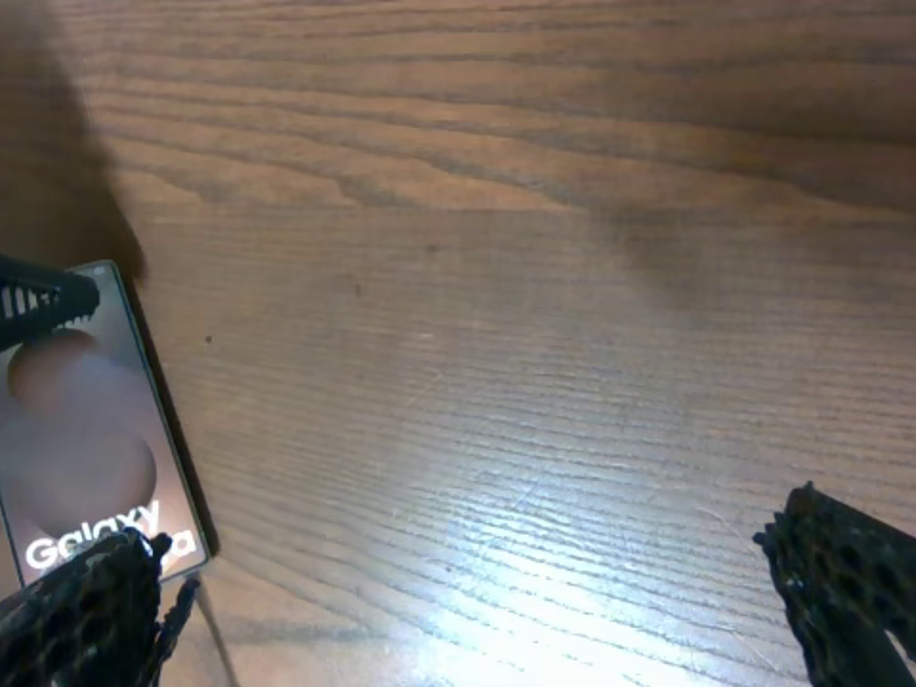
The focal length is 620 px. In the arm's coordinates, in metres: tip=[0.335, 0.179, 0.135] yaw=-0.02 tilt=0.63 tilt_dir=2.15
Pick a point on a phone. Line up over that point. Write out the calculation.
Phone: at (73, 422)
Going straight down, the gripper lands at: (594, 466)
Offset right in the picture ≈ -0.244 m
Offset up in the picture ≈ 0.012 m
Picture right, in the arm's axes = (cos(yaw), sin(yaw)) = (cos(-0.02), sin(-0.02)) = (1.000, -0.020)
Picture up, in the arm's axes = (-sin(yaw), cos(yaw)) = (0.020, 1.000)
Move = offset right × picture right + offset up × picture up = -0.244 × (1.000, -0.020) + 0.012 × (0.020, 1.000) = (-0.244, 0.017) m
Goal = tip + move = (0.335, 0.179) + (-0.244, 0.017) = (0.091, 0.196) m
Length of the move = √((-0.244)² + 0.017²) = 0.245 m
Lined up before moving (within 0.02 m)? 0.245 ≥ 0.02, so no
